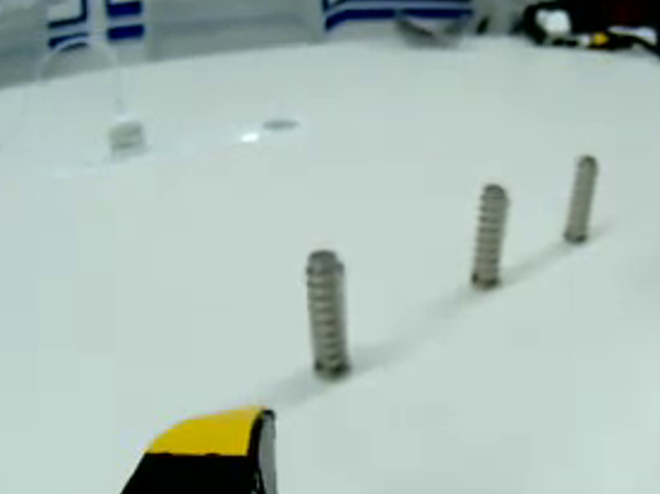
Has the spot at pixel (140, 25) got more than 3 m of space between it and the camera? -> Nope.
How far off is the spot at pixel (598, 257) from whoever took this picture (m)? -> 0.283 m.
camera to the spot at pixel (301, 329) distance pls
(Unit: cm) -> 24.8 cm.
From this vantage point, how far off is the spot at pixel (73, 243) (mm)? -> 326 mm.
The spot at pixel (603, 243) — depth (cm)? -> 29.8 cm.
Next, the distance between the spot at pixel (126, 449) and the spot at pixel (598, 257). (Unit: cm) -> 27.8 cm.
